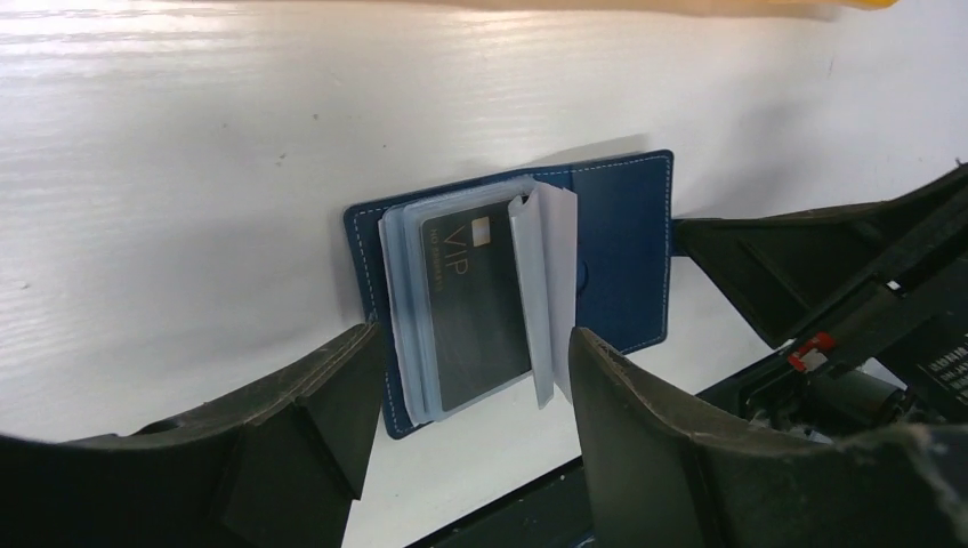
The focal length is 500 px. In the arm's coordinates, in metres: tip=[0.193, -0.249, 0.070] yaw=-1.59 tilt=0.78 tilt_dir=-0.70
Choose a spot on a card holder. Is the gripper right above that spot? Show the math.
Card holder: at (620, 185)
Spot straight below the gripper: (409, 288)
Error right in the picture ≈ 0.105 m
Error up in the picture ≈ 0.033 m
Picture right, in the arm's axes = (cos(yaw), sin(yaw)) = (cos(-1.59), sin(-1.59)) = (-0.019, -1.000)
Picture up, in the arm's axes = (-sin(yaw), cos(yaw)) = (1.000, -0.019)
Move = error right × picture right + error up × picture up = 0.105 × (-0.019, -1.000) + 0.033 × (1.000, -0.019) = (0.031, -0.106) m
Goal = tip + move = (0.193, -0.249) + (0.031, -0.106) = (0.224, -0.355) m
Distance to move = √(0.031² + (-0.106)²) = 0.110 m
Lined up (within 0.02 m)? 0.110 ≥ 0.02, so no
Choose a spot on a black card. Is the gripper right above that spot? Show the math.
Black card: at (468, 244)
Spot straight below the gripper: (409, 288)
Error right in the picture ≈ 0.026 m
Error up in the picture ≈ 0.013 m
Picture right, in the arm's axes = (cos(yaw), sin(yaw)) = (cos(-1.59), sin(-1.59)) = (-0.019, -1.000)
Picture up, in the arm's axes = (-sin(yaw), cos(yaw)) = (1.000, -0.019)
Move = error right × picture right + error up × picture up = 0.026 × (-0.019, -1.000) + 0.013 × (1.000, -0.019) = (0.013, -0.026) m
Goal = tip + move = (0.193, -0.249) + (0.013, -0.026) = (0.206, -0.275) m
Distance to move = √(0.013² + (-0.026)²) = 0.029 m
Lined up (within 0.02 m)? 0.029 ≥ 0.02, so no
